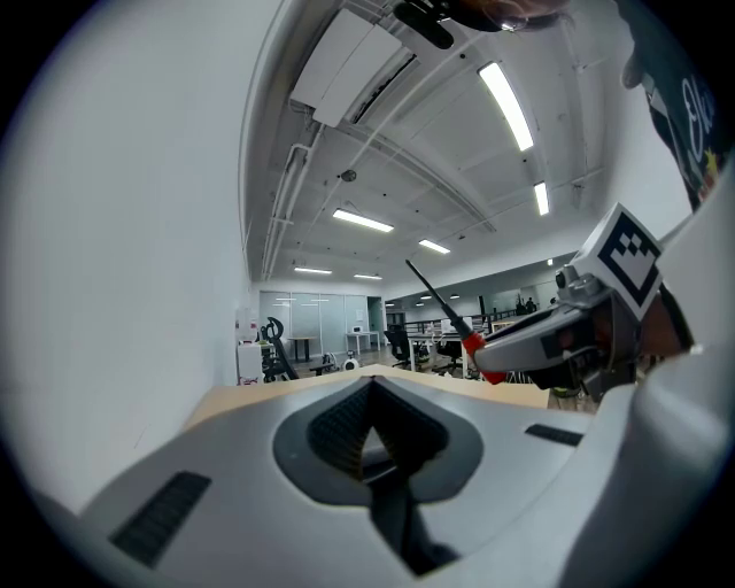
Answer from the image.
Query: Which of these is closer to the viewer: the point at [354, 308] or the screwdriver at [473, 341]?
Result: screwdriver at [473, 341]
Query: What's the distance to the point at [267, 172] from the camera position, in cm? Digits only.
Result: 205
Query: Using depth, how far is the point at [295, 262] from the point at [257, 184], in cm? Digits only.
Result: 290
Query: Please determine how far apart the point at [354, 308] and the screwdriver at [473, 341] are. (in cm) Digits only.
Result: 492
